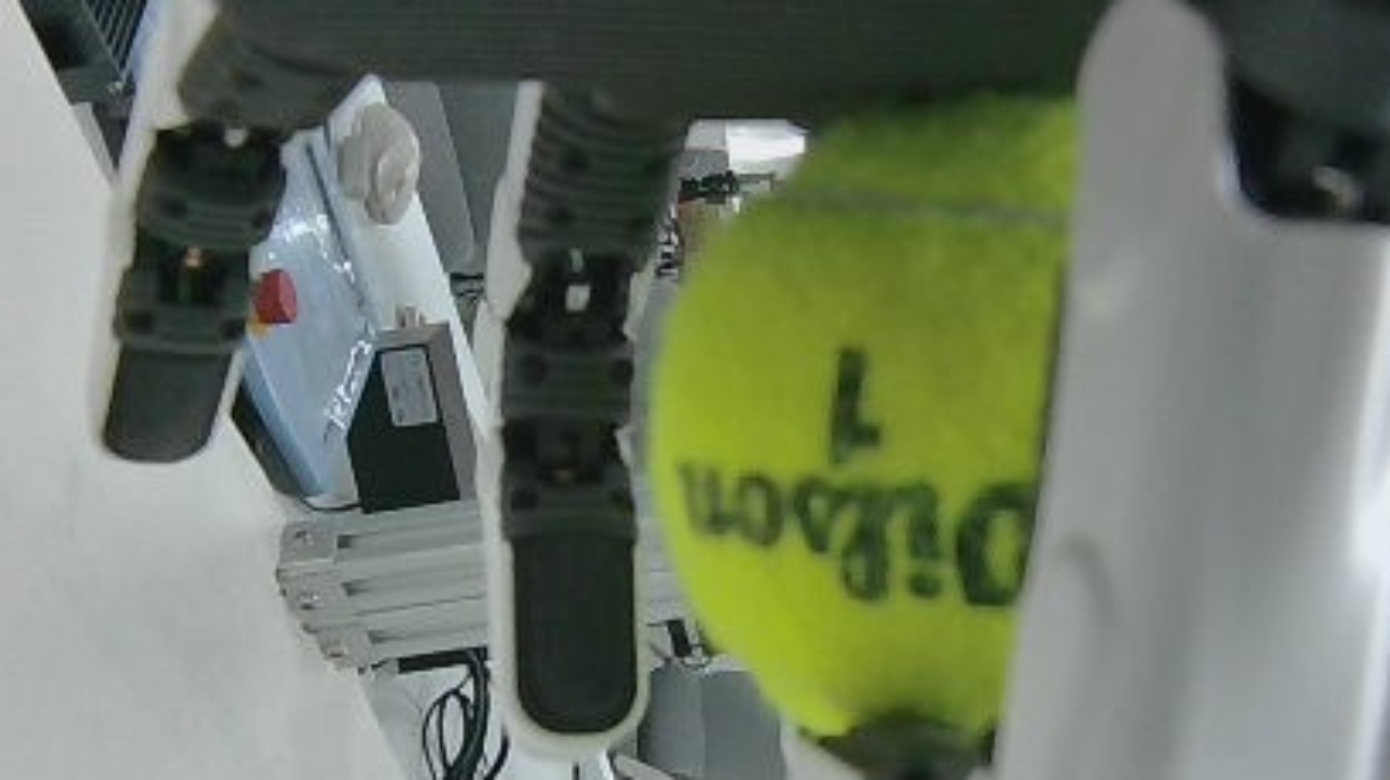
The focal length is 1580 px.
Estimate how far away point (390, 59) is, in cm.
10.7
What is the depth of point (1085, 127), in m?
0.085
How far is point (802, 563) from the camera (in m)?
0.113
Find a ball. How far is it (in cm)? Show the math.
Position in the image: (884, 413)
Endpoints: (804, 742), (884, 117)
Apparent span = √((884 − 804)² + (742 − 117)²) = 630 px
Physical span ≈ 4.7 cm
Distance = focal length × physical span / apparent span = 1580 × 4.7 / 630 = 11.8 cm
